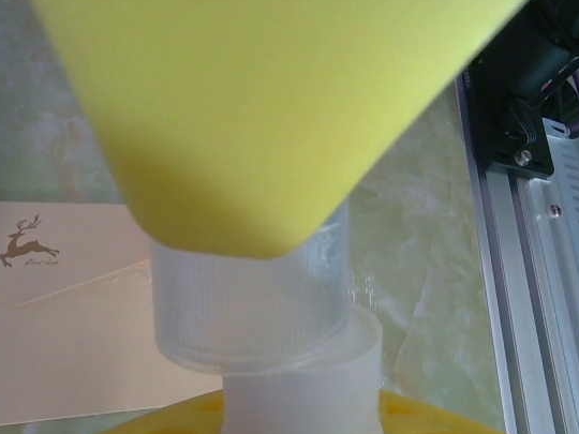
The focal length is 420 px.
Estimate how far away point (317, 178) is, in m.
0.033
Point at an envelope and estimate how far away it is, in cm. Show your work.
Location: (56, 342)
Endpoints: (87, 205), (87, 414)
Span in pixels = 414 - 205 = 209 px
True span ~ 10.8 cm
Depth = focal length * true span / span in pixels = 420 * 10.8 / 209 = 21.7 cm
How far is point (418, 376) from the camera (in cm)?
25.1
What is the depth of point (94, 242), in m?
0.222
